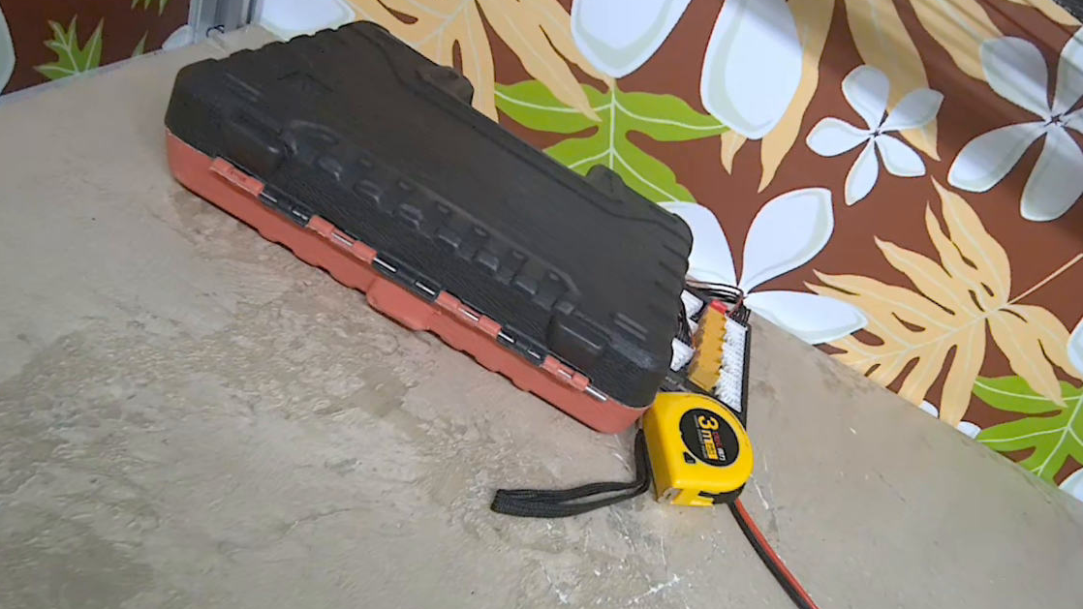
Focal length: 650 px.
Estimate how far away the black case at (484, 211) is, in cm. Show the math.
True size ~ 25.9 cm
Endpoints: (225, 57), (678, 326)
Size in the image = sqrt((678 - 225)**2 + (326 - 57)**2) = 527 px
Depth = focal length * true size / size in the image = 650 * 25.9 / 527 = 31.9 cm
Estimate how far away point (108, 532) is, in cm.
20.4
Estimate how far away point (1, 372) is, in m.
0.22
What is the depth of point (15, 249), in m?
0.26
